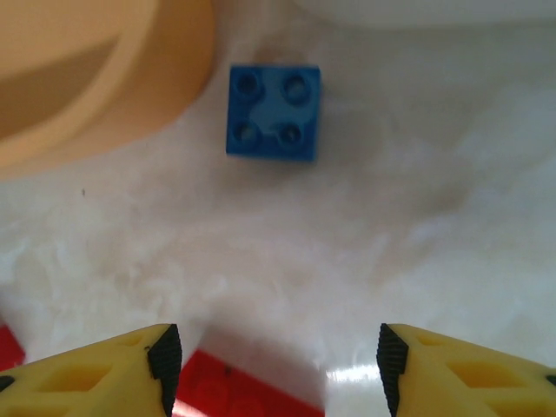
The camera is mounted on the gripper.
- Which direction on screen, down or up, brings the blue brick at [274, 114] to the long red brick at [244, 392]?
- Down
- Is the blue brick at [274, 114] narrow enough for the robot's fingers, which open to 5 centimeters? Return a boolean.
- True
